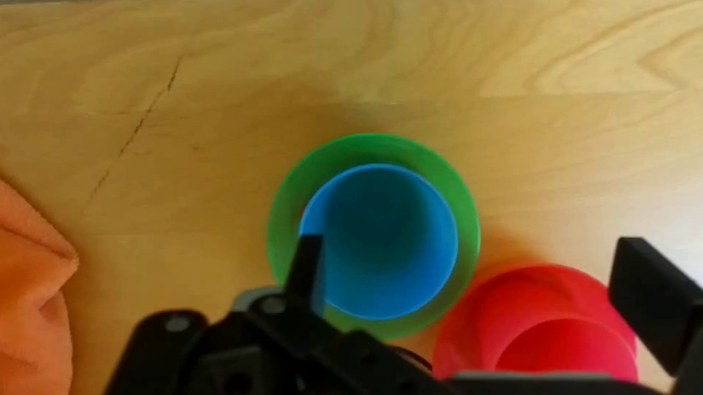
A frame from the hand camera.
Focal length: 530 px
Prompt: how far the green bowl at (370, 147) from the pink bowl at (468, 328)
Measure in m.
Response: 0.111 m

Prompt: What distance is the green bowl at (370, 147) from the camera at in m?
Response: 0.288 m

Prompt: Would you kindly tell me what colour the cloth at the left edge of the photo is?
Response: The cloth at the left edge is orange.

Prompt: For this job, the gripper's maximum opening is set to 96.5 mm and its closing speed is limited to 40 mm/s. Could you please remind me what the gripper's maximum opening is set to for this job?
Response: The gripper's maximum opening is set to 96.5 mm.

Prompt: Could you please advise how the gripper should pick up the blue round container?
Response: Please grip it gently by its rim and lift it straight up, so that the item around it is not disturbed.

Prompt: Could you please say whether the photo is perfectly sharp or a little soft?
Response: The photo is a little soft, with slightly blurred edges on the objects and the gripper.

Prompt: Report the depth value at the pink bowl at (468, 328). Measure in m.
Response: 0.284 m

